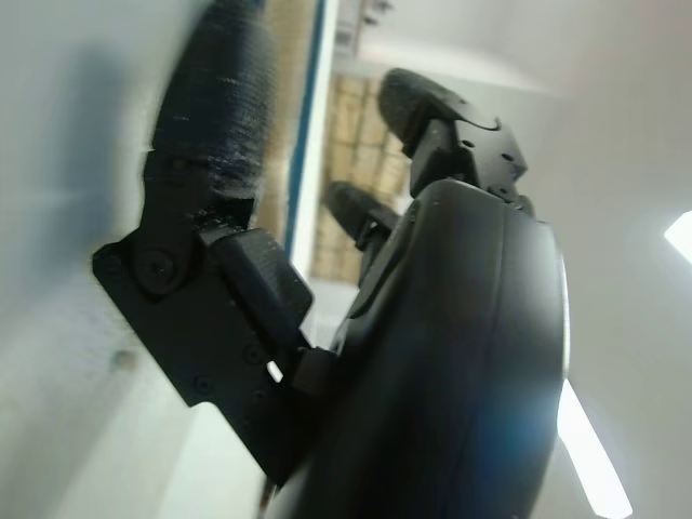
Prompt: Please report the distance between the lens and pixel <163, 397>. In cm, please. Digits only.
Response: 12.7

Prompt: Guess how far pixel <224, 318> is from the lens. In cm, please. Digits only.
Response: 7.2

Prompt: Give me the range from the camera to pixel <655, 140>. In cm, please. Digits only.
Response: 223.8

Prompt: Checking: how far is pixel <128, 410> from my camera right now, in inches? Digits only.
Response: 4.1

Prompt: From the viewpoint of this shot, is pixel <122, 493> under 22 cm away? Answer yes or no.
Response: yes

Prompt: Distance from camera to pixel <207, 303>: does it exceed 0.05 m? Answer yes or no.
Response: yes

